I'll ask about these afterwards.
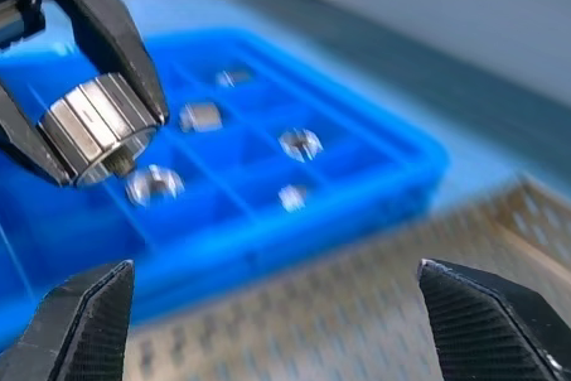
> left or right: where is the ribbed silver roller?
left
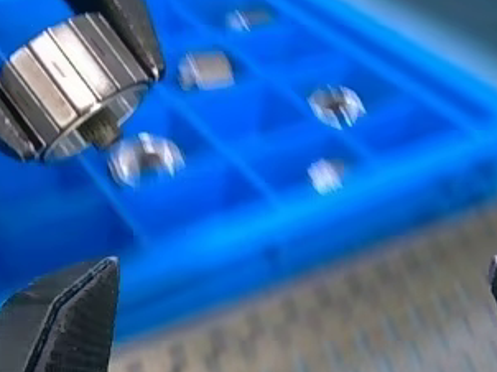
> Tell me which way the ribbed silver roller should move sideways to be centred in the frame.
right
